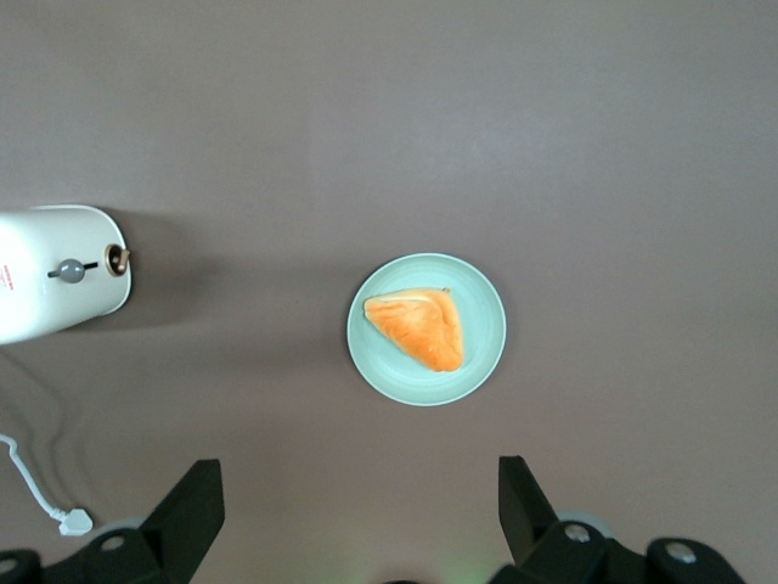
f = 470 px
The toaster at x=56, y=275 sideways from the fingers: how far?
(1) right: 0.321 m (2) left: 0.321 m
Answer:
2
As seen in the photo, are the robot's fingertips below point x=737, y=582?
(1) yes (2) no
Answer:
2
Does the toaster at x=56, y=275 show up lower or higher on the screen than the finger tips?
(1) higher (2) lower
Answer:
1
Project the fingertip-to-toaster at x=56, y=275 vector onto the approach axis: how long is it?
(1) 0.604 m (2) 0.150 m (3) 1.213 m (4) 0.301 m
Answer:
4
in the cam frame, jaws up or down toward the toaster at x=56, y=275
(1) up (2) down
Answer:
1
